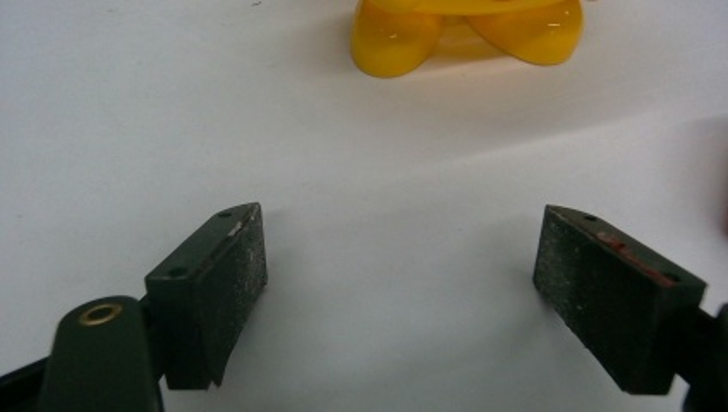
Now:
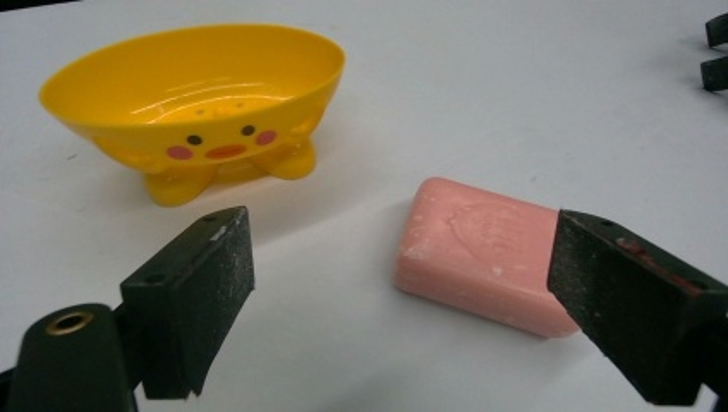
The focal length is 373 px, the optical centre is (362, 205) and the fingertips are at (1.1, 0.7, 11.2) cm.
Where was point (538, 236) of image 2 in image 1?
out of view
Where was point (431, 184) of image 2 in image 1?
out of view
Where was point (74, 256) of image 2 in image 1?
[267, 121]
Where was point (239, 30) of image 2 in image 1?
out of view
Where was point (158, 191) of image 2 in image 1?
[367, 53]
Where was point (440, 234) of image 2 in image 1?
out of view
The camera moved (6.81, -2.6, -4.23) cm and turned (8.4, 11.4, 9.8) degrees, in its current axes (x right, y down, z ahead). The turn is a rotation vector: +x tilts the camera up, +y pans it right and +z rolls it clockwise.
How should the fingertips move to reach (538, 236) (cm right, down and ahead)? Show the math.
Match in image 1: out of view, so can't triangulate
Estimated depth ≈ 15.2 cm
Right of the camera = (x - centre x) · depth / focal length = (538 - 362) · 15.2 / 373 = 7.2 cm
Down from the camera = (y - centre y) · depth / focal length = (236 - 205) · 15.2 / 373 = 1.3 cm
Offset = (right, down, depth) - fingertips = (7.2, 1.3, 15.2) - (1.1, 0.7, 11.2) = (6.1, 0.6, 4.0) cm
Between the fingers? no
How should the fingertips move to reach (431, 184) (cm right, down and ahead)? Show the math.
Match in image 1: out of view, so can't triangulate
Estimated depth ≈ 16.6 cm
Right of the camera = (x - centre x) · depth / focal length = (431 - 362) · 16.6 / 373 = 3.1 cm
Down from the camera = (y - centre y) · depth / focal length = (184 - 205) · 16.6 / 373 = -0.9 cm
Offset = (right, down, depth) - fingertips = (3.1, -0.9, 16.6) - (1.1, 0.7, 11.2) = (2.0, -1.6, 5.4) cm
Between the fingers? no
